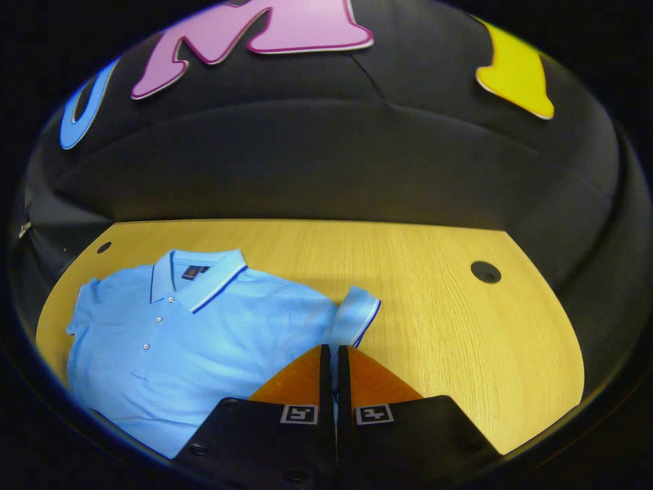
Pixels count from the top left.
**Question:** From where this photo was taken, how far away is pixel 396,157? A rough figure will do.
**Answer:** 286 mm.

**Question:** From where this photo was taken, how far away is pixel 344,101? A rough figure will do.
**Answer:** 227 mm.

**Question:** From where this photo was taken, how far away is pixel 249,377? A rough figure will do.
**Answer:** 157 mm.

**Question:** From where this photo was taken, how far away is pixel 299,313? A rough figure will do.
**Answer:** 228 mm.

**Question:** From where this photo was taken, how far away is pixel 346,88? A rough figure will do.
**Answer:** 211 mm.

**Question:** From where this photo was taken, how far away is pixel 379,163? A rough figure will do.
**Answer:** 299 mm.

